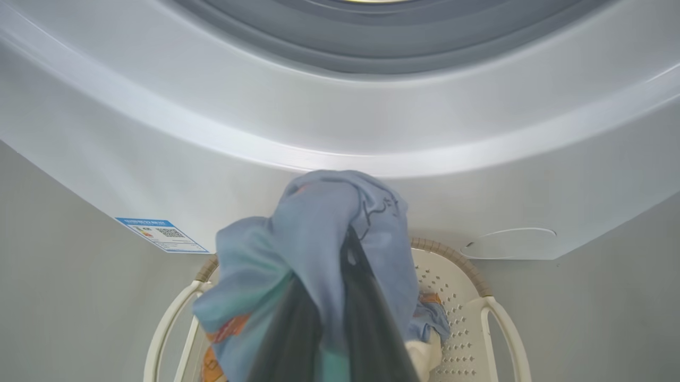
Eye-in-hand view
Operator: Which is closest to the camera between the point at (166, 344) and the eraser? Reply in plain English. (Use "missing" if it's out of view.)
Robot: missing
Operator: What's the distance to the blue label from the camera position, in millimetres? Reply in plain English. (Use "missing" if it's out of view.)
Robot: The blue label lies at roughly 328 millimetres from the camera.
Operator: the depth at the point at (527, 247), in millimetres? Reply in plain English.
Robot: The point at (527, 247) has a depth from the camera of 337 millimetres.
